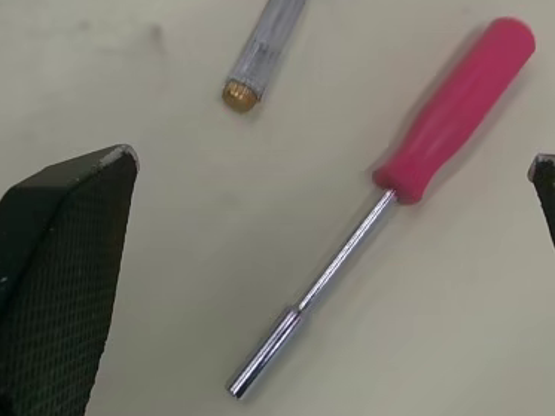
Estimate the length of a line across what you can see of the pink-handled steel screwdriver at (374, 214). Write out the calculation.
Actual size ≈ 16.6 cm
Endpoints: (233, 396), (523, 23)
Size in pixels = √((523 - 233)² + (396 - 23)²) = 472 px
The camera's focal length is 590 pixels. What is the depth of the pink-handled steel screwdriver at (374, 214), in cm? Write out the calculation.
Depth = focal length × actual size / size in pixels = 590 × 16.6 / 472 = 20.8 cm
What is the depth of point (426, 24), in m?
0.23
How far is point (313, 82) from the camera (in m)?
0.22
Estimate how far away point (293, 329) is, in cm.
19.1
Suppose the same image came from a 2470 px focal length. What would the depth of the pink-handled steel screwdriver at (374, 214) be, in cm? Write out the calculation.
Depth = focal length × actual size / size in pixels = 2470 × 16.6 / 472 = 86.9 cm
